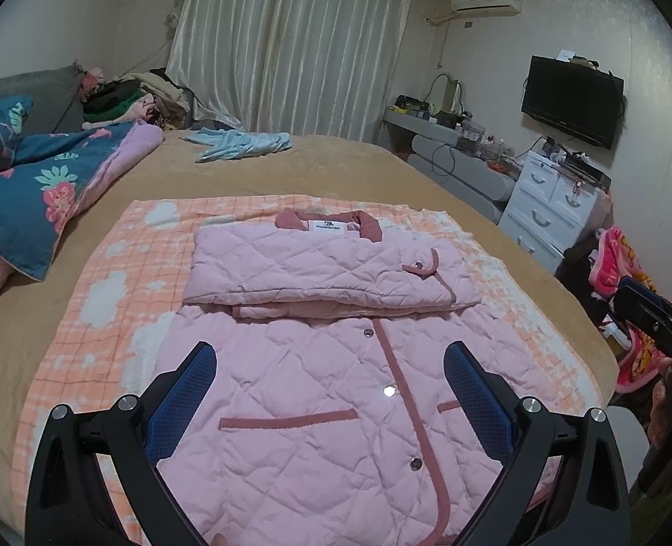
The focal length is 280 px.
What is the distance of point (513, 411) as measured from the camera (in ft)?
0.21

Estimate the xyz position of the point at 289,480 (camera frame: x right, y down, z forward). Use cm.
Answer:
(-4.0, 18.7, 19.9)

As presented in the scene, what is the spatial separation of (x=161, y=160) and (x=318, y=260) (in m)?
0.97

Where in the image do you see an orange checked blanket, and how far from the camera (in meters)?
[115, 293], 0.372 meters

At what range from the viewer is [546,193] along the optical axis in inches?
47.44

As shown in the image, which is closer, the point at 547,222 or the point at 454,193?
the point at 547,222

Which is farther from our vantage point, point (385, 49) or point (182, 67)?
point (385, 49)

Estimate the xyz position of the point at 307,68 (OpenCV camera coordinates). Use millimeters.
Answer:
(-254, -1937, 2121)

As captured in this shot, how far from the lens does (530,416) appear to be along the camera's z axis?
5.8 centimetres

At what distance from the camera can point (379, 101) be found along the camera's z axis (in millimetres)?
2510

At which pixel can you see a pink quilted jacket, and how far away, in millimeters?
(319, 415), 262 millimeters

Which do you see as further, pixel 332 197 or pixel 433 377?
pixel 332 197

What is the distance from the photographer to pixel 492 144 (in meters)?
1.78

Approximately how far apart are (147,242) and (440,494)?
2.139 ft

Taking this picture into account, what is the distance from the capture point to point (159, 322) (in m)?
0.35

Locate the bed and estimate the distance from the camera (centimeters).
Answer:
(373, 170), 117.1 centimeters

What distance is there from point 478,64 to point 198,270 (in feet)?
9.17

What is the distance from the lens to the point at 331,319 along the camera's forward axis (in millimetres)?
400

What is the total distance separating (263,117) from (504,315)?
8.649ft

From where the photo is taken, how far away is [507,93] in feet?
5.20
